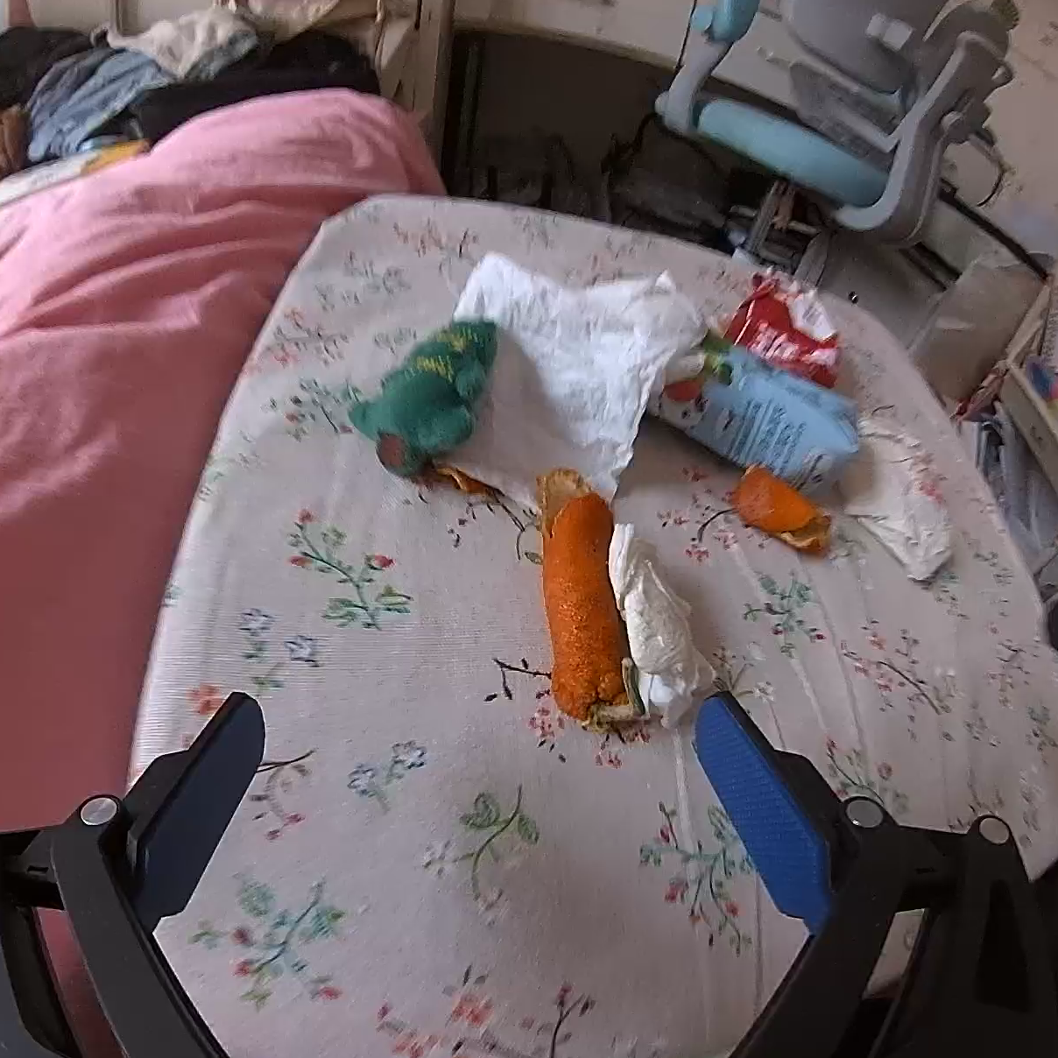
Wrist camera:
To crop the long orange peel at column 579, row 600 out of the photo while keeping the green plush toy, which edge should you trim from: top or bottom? bottom
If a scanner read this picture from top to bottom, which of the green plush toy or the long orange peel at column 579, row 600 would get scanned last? the long orange peel
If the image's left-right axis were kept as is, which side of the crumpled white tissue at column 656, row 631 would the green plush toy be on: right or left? left
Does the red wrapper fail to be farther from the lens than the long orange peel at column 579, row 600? no
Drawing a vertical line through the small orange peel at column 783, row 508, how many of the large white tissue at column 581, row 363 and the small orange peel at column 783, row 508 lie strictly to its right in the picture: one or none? none
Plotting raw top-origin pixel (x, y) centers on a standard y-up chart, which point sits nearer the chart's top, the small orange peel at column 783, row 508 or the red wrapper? the small orange peel
